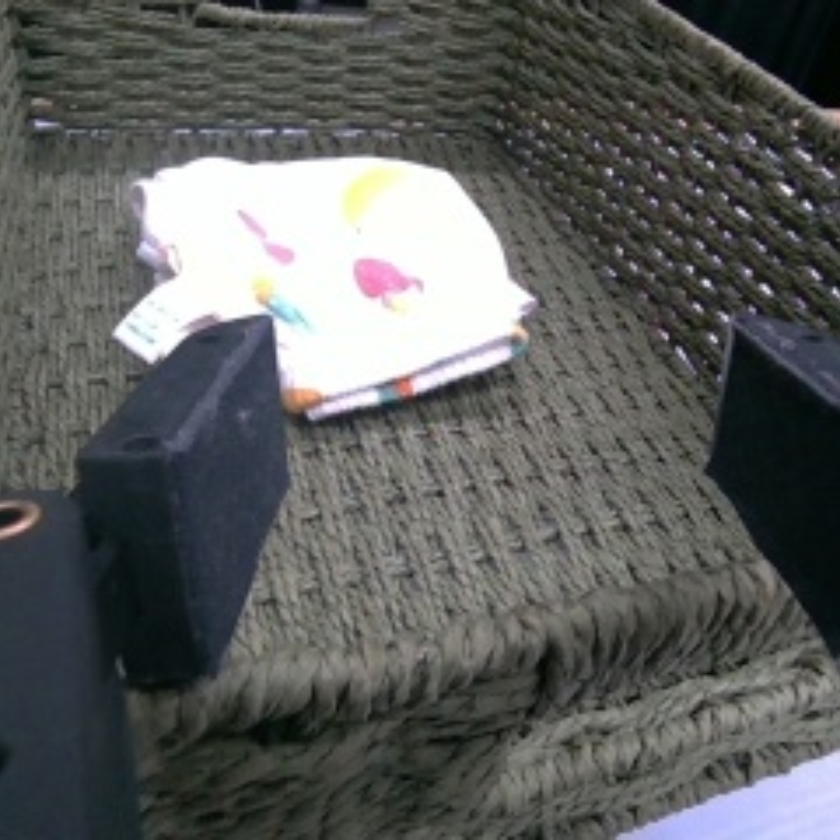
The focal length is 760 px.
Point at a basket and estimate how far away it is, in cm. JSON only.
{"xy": [530, 663], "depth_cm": 9.2}
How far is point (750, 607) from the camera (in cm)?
10.3
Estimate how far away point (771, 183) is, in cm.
26.3
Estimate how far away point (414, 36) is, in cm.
40.1
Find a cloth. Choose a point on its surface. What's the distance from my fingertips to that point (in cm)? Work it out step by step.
Where the fingertips would meet: at (496, 387), depth: about 10.8 cm
Cloth: at (344, 243), depth: about 31.8 cm
Forward = object depth - fingertip depth = 31.8 - 10.8 = 21.0 cm
Right of the fingertips: about -5.4 cm
Down from the fingertips: about -7.0 cm
Distance = sqrt(forward^2 + right^2 + down^2) = sqrt(21.0^2 + (-5.4)^2 + (-7.0)^2) = 22.8 cm
